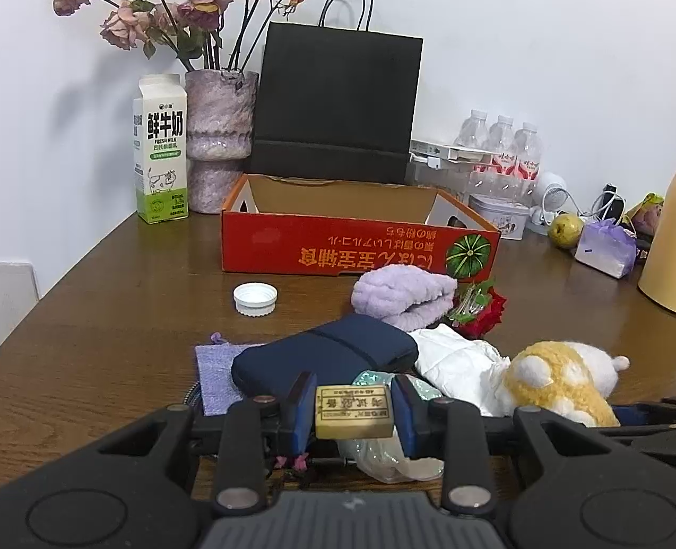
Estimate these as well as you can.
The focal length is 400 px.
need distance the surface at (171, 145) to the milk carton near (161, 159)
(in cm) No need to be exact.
3

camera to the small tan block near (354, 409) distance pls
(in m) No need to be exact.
0.13

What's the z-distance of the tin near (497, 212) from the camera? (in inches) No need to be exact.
26

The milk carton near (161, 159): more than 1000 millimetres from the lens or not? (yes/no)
no

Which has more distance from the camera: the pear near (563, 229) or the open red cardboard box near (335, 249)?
pear

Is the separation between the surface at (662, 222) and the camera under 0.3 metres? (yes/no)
no

